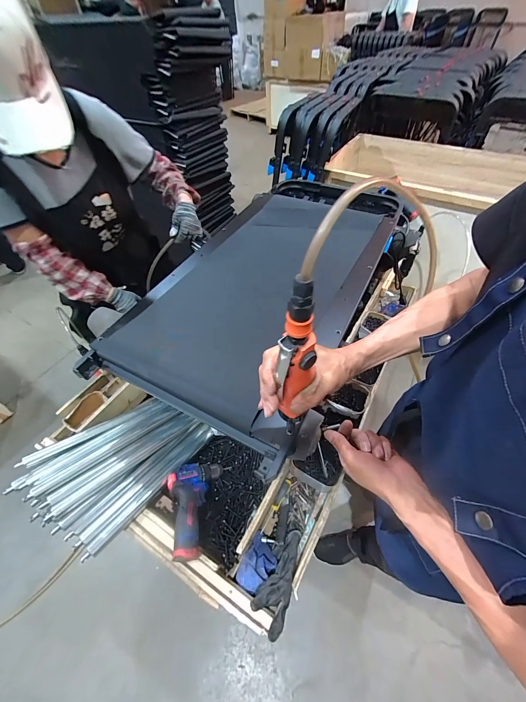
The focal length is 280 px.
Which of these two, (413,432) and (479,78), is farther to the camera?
(479,78)

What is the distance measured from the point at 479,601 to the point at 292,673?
1036mm

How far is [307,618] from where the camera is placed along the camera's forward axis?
3.280ft

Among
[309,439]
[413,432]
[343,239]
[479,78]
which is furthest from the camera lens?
[479,78]

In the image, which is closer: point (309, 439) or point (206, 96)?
point (309, 439)

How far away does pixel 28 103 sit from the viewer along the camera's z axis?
522 mm

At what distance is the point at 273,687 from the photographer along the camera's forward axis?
2.981 ft

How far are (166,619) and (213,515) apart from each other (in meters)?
0.741

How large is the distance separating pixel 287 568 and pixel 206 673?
751 mm

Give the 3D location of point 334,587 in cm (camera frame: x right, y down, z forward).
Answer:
(26.5, 88.0, 104.3)

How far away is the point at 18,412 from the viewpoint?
1.571 meters

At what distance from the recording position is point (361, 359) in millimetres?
380

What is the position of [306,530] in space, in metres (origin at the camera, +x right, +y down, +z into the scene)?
(0.105, 0.440, 0.685)

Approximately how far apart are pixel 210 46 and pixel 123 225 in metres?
1.333

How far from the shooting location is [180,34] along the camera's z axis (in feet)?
3.910

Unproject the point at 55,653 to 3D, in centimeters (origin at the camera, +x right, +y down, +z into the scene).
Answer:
(-72.2, 105.2, 97.5)

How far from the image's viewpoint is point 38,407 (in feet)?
5.343

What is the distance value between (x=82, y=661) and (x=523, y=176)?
3.038 m

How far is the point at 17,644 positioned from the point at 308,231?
1.747 meters

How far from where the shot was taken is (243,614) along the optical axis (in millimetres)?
566

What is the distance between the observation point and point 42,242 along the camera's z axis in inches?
30.43

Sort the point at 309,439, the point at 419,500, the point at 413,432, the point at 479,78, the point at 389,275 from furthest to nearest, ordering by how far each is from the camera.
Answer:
the point at 479,78
the point at 389,275
the point at 309,439
the point at 413,432
the point at 419,500

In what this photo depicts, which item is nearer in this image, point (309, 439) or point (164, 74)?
point (309, 439)
